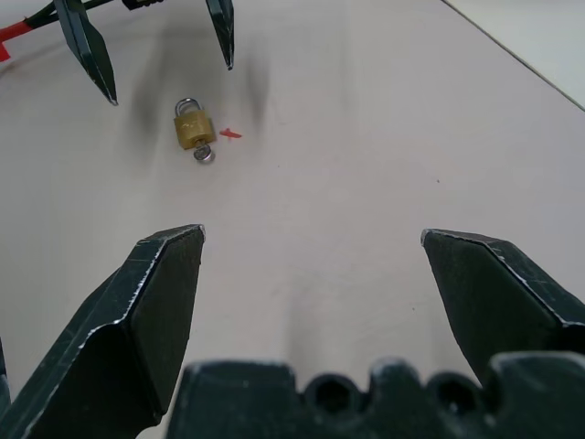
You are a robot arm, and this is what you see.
> What's the range from the camera to the spot at pixel (x=304, y=51) (cm)? Tell me briefly.
About 28.6 cm from the camera.
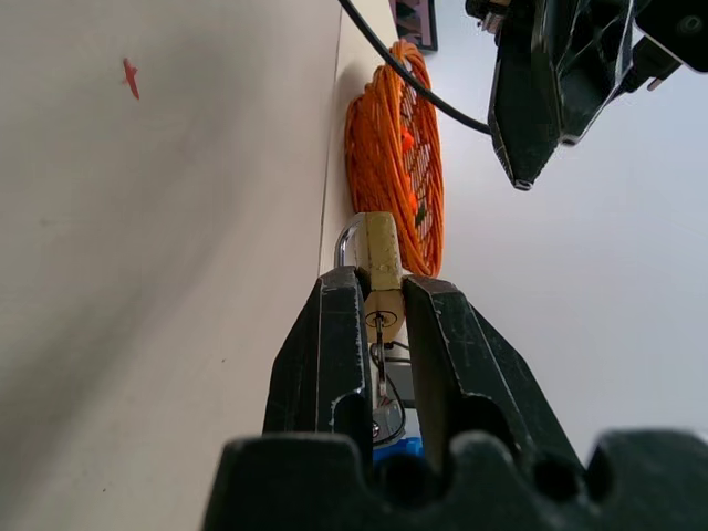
> What's the range from the camera to the spot at pixel (x=424, y=124) (cm)? Tell me briefly.
About 60.2 cm from the camera.
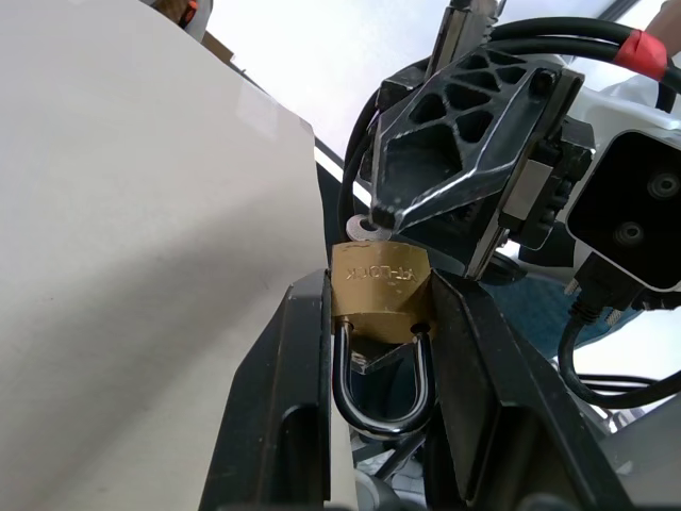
> What's the range from the camera to the spot at pixel (x=200, y=305) (cm)? Tell me briefly.
About 27.1 cm from the camera.
